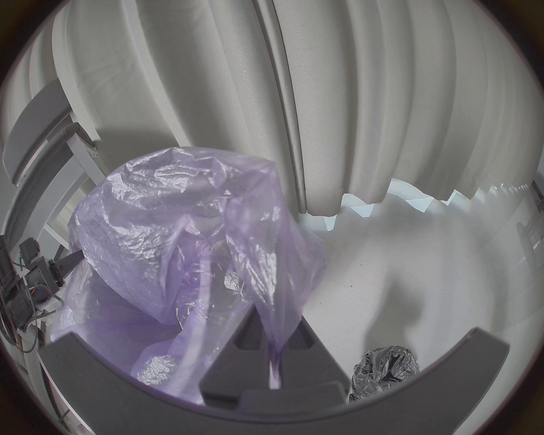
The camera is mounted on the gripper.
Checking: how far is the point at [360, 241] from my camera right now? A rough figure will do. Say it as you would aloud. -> Thirty-two centimetres
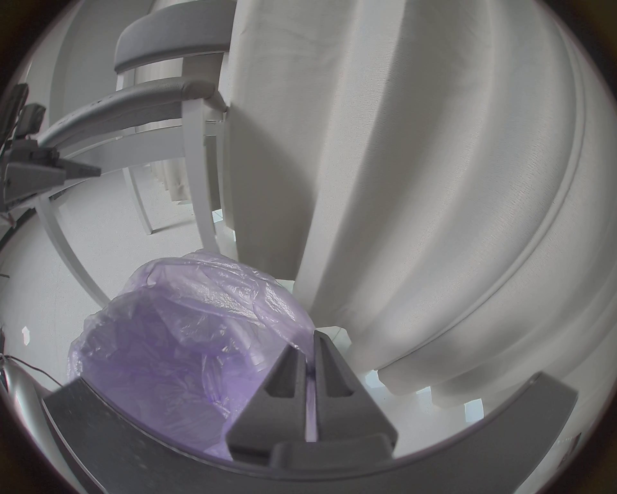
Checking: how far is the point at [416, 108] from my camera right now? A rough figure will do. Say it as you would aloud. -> Ten centimetres
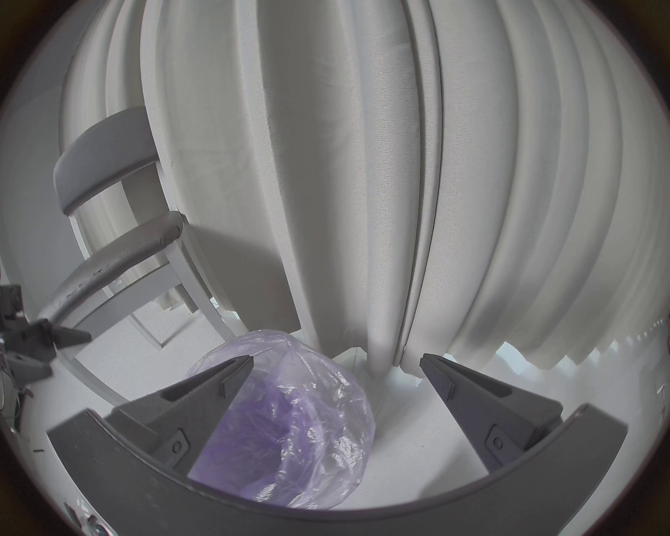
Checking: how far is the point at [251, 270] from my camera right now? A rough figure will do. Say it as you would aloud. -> Thirty-nine centimetres
